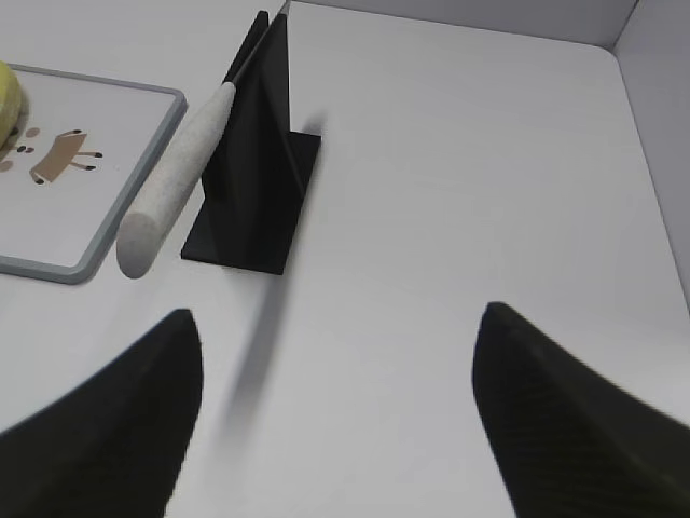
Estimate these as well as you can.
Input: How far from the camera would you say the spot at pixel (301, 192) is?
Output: Roughly 0.438 m from the viewpoint.
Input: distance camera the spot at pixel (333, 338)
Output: Close to 0.366 m.
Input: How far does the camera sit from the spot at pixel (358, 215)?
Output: It's roughly 0.437 m from the lens.
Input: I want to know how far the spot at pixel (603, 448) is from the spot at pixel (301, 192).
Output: Around 0.379 m, point to point.
